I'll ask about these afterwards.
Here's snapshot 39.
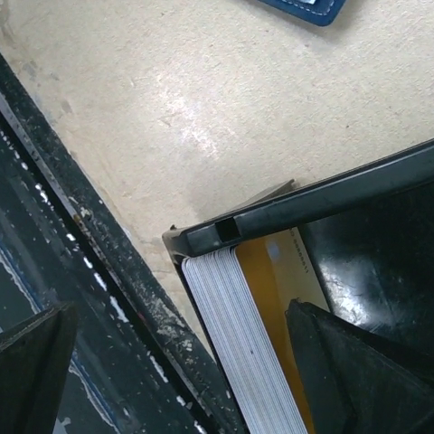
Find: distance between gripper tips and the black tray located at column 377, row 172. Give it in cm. 8.4 cm, roughly.
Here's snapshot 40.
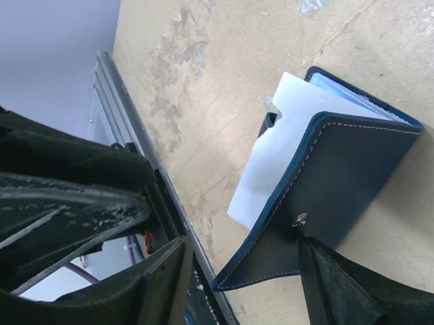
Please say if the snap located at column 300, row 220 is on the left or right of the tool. Pretty sure it's right.
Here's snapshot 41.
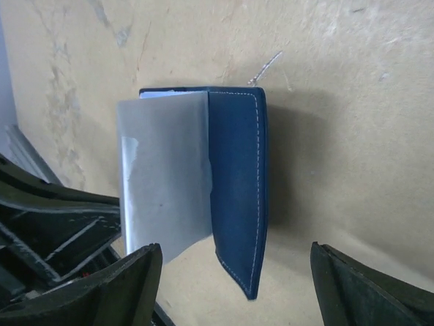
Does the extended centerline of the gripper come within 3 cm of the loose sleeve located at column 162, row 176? no
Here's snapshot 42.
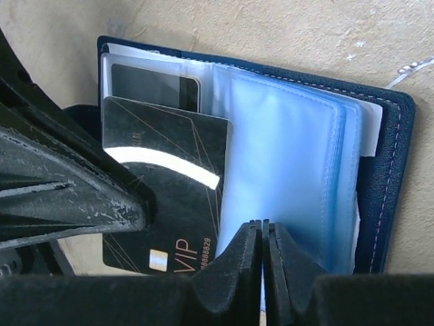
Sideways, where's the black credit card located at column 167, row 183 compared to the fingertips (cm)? Close to 4.1 cm left.
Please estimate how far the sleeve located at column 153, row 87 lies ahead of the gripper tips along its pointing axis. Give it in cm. 5.8 cm in the pointing direction.
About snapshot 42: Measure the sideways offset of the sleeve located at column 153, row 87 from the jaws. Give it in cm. I'd say 4.6 cm left.
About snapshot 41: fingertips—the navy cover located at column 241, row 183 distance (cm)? Approximately 3.9 cm.
